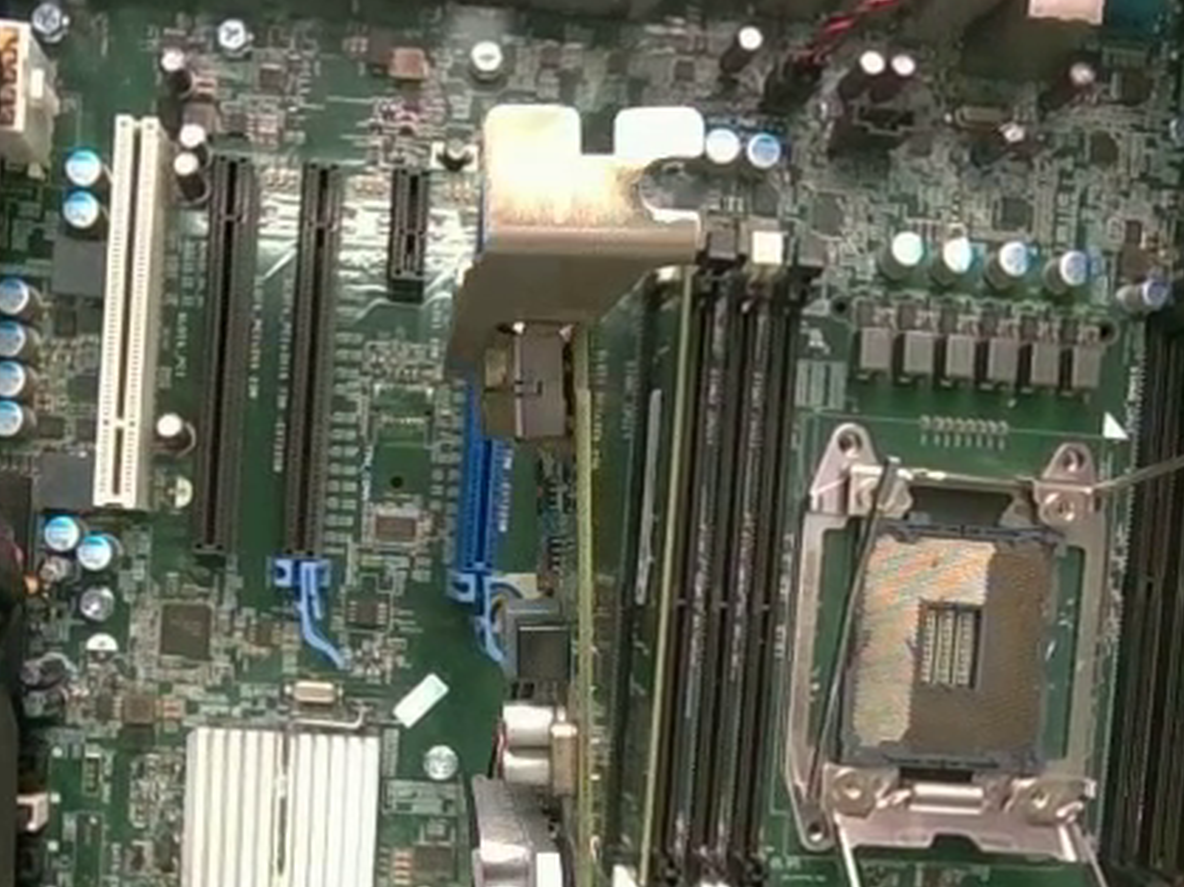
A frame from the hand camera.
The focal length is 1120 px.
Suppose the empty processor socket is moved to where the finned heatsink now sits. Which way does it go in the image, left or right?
left

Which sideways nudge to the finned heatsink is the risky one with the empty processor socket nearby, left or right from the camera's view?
right

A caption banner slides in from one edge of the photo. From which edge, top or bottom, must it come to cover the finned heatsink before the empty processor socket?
bottom

